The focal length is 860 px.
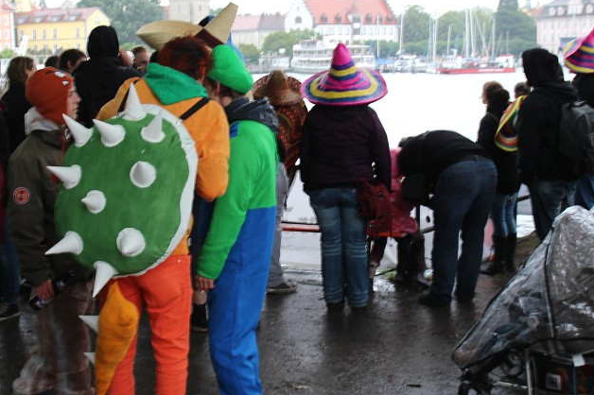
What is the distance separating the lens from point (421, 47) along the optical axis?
19.0 m

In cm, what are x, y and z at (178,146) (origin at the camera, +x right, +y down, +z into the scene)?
(-51, -22, 371)

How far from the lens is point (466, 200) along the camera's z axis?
6.79 meters

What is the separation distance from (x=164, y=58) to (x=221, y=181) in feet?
2.10

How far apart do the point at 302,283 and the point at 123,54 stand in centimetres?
308

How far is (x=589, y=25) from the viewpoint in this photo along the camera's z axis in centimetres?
1214

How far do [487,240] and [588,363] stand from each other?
20.6 feet

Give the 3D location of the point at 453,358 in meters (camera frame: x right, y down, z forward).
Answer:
(0.82, 0.85, 4.60)

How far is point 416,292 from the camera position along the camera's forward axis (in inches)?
297

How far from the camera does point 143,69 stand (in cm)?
825

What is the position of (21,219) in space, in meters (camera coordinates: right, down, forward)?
(-1.40, 0.11, 4.34)

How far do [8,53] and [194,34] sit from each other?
1212cm

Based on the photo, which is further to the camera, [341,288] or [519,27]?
[519,27]

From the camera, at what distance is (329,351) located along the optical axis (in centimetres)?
602

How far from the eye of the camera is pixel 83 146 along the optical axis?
12.4 ft

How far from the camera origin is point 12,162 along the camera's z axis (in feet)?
14.5

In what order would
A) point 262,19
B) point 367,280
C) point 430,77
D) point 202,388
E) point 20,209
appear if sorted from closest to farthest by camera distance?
point 20,209 < point 202,388 < point 367,280 < point 430,77 < point 262,19

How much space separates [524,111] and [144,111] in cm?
407

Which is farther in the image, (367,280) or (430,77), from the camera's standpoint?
(430,77)

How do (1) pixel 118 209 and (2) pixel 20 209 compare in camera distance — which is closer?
(1) pixel 118 209

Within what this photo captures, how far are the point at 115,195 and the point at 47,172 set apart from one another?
99cm

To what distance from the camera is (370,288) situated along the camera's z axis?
7351 millimetres

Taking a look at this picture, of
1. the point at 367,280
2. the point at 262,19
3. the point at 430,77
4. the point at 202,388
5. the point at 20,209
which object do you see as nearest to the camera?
the point at 20,209
